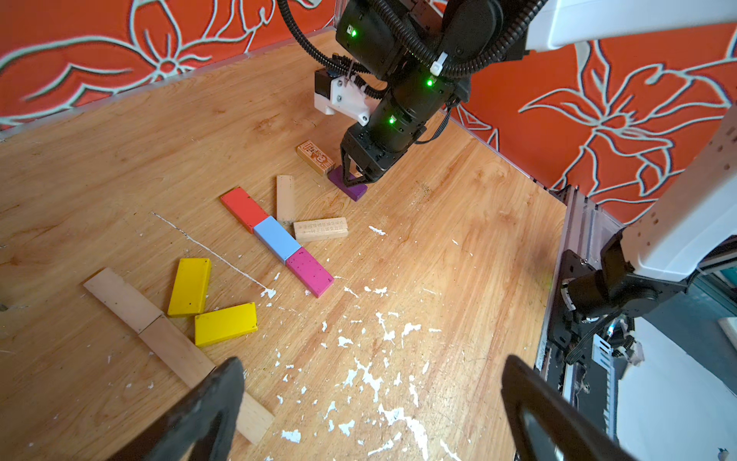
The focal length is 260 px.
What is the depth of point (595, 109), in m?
0.541
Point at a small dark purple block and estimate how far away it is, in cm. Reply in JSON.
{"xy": [351, 193], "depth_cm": 41.8}
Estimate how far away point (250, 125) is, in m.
0.435
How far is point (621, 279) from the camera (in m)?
0.360
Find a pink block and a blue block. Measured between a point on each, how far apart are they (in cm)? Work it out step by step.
Pink block: at (303, 264), depth ≈ 33.3 cm
Blue block: at (270, 231), depth ≈ 34.0 cm
Difference in the image plane ≈ 6.1 cm
Depth difference = 34.0 − 33.3 = 0.7 cm
Straight-line distance = √(difference in the image plane² + depth difference²) = √(6.1² + 0.7²) = 6.1 cm
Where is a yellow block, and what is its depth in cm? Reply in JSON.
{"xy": [193, 272], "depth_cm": 29.1}
